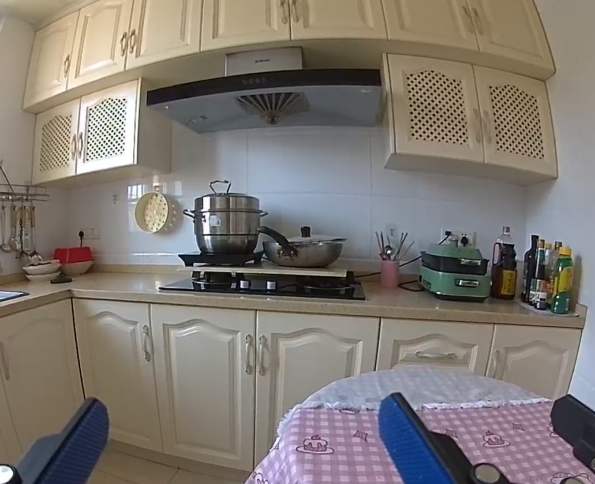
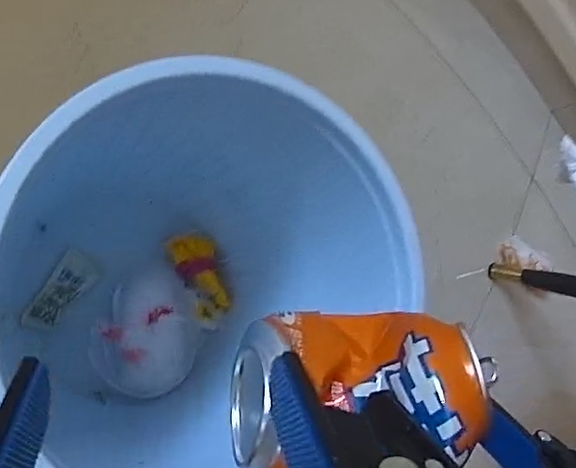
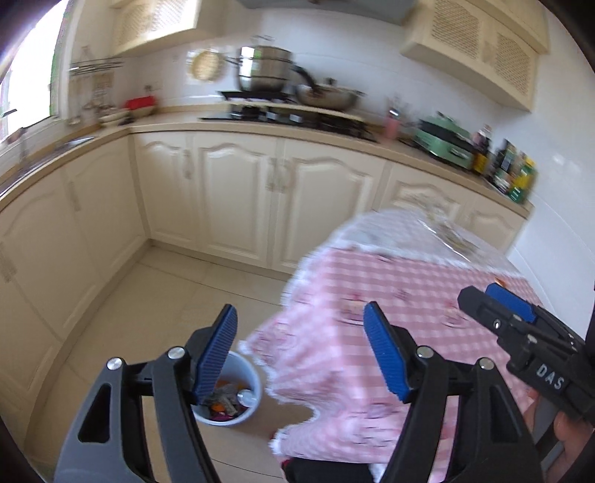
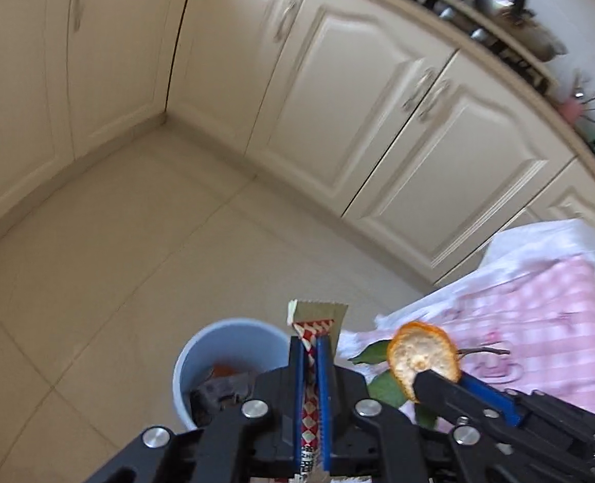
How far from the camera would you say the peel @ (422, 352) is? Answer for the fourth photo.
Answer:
0.15 m
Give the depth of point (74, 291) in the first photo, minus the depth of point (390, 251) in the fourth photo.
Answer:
0.20 m
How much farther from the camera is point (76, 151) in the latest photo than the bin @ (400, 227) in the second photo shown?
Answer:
0.50 m
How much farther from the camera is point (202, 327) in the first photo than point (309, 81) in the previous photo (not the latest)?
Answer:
0.49 m
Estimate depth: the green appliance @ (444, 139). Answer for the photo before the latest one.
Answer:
0.74 m
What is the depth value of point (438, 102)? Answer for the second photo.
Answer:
0.70 m
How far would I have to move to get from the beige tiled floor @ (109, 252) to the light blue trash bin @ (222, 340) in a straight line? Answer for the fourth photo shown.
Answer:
0.47 m
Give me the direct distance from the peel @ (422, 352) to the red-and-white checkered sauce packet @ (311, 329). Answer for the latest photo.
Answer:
0.07 m
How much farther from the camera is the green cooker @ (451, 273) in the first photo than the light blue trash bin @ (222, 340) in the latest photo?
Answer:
0.61 m
